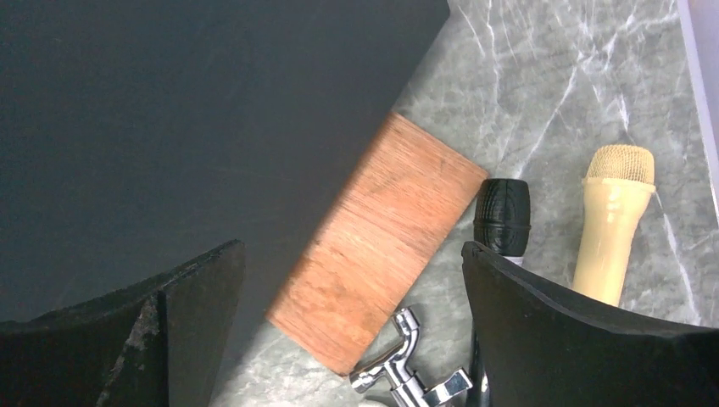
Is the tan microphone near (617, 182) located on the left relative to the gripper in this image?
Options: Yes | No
No
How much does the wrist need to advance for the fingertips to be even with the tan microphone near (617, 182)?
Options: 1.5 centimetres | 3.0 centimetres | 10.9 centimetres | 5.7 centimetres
10.9 centimetres
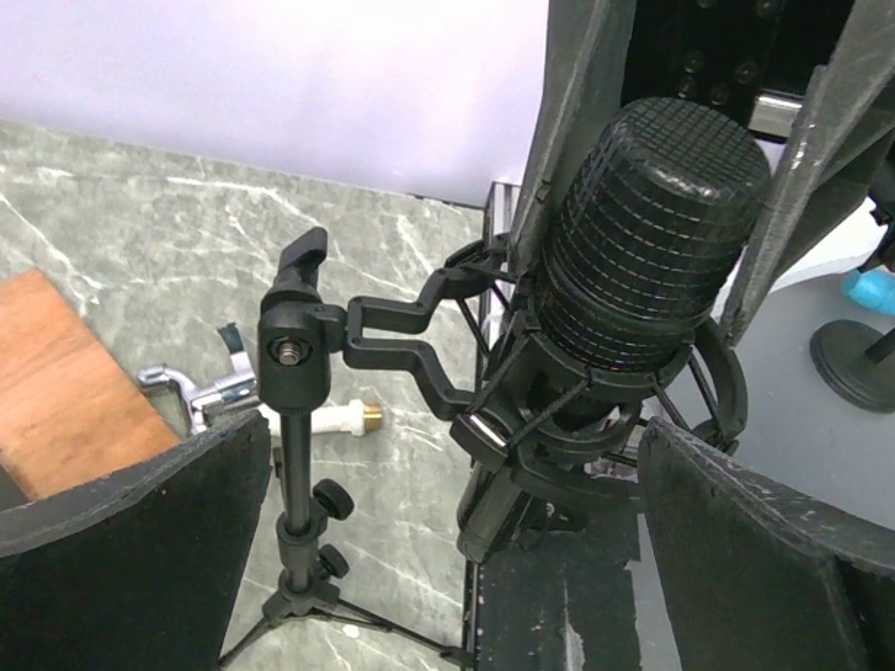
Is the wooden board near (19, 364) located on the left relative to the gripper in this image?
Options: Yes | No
Yes
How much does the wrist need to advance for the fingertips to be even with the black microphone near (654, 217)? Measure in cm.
2.3 centimetres
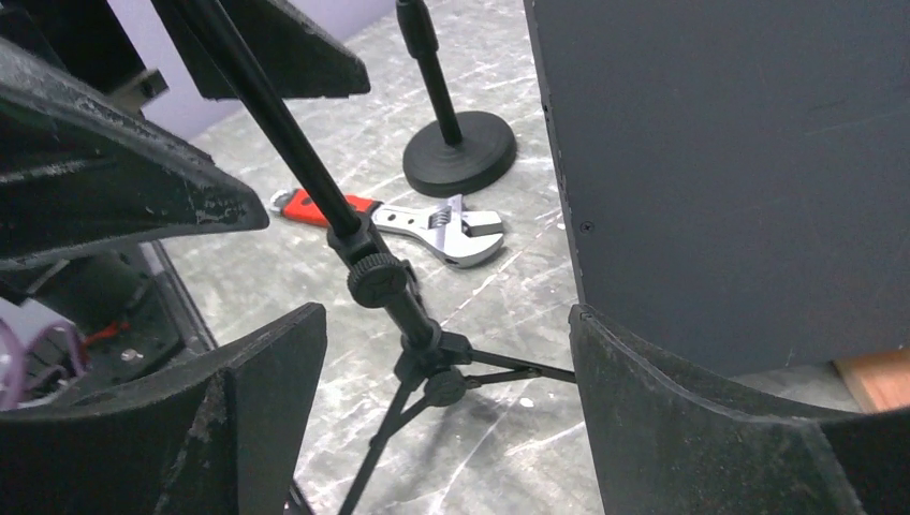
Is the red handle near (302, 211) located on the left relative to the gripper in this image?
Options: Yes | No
Yes
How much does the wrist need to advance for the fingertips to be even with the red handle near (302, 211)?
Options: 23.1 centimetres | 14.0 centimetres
23.1 centimetres
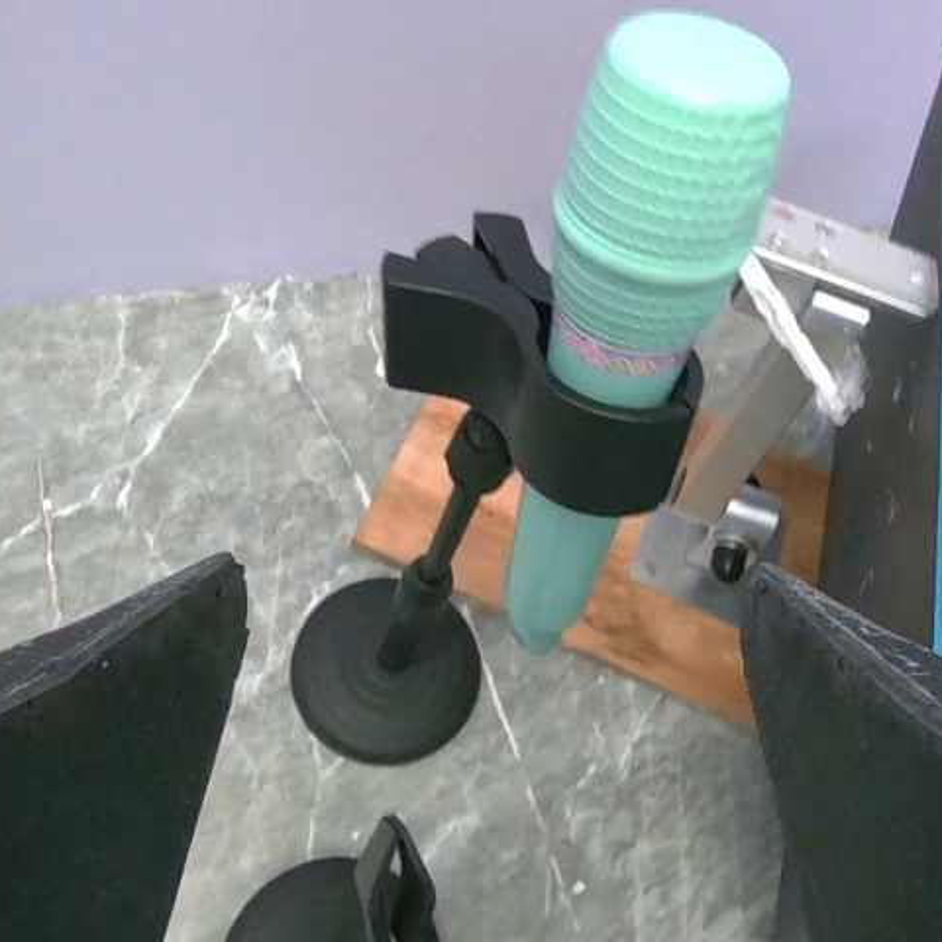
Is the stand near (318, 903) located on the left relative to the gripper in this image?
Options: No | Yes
Yes
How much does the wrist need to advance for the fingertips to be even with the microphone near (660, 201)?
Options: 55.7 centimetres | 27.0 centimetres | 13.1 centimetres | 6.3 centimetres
6.3 centimetres
